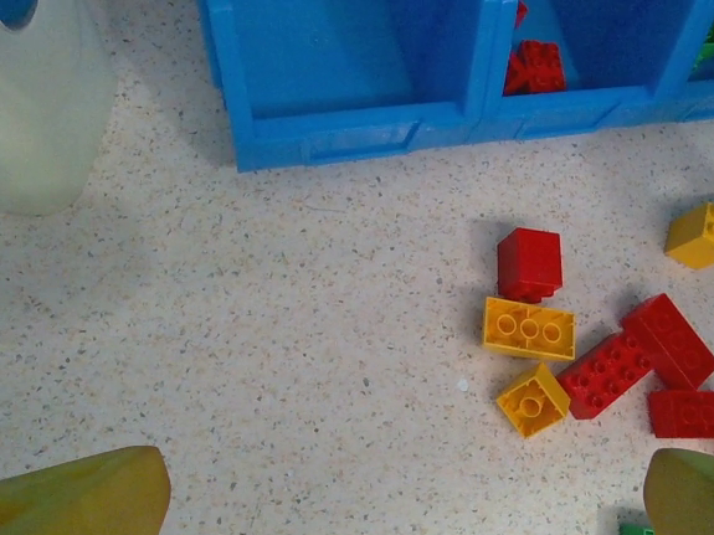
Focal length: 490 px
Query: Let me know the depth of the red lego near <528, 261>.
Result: ~31.4 cm
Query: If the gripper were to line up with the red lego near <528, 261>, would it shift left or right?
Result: Right
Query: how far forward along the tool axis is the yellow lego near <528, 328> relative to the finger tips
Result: ~20.8 cm
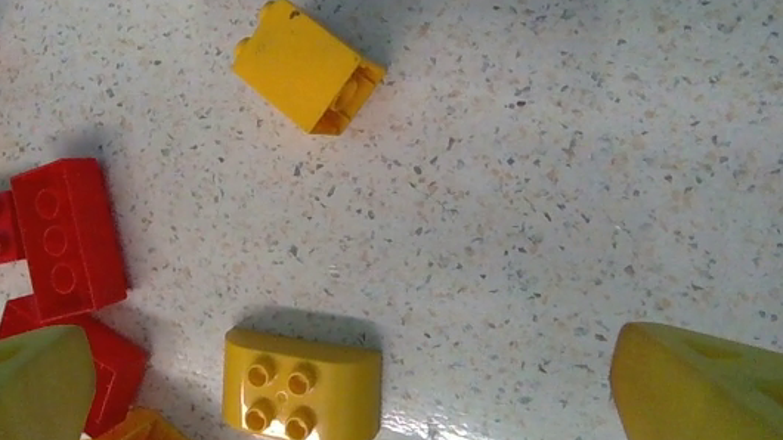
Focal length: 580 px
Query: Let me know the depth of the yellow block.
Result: ~19.4 cm
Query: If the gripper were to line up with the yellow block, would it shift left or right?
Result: Left
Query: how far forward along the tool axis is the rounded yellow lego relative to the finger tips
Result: ~7.7 cm
